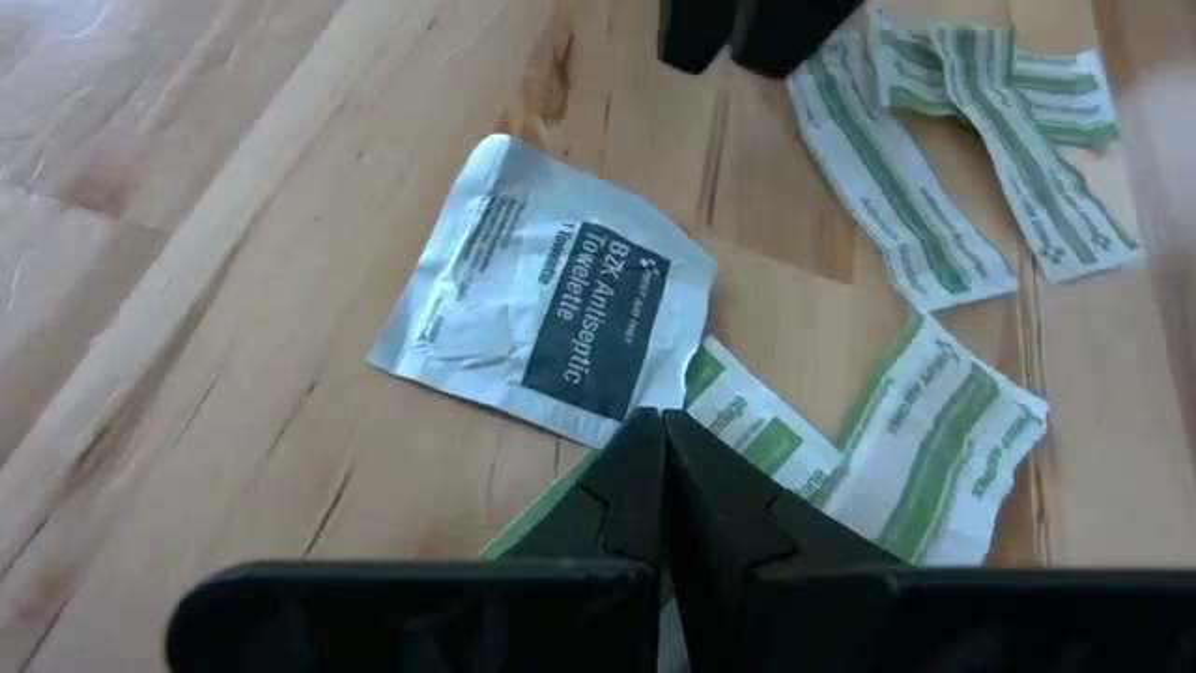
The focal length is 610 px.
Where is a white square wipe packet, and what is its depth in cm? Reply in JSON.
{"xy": [544, 298], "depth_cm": 11.3}
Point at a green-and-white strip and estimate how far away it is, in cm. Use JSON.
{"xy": [897, 440], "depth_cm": 11.9}
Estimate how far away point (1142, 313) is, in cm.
15.1
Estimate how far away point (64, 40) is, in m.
0.114
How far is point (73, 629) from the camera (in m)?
0.080
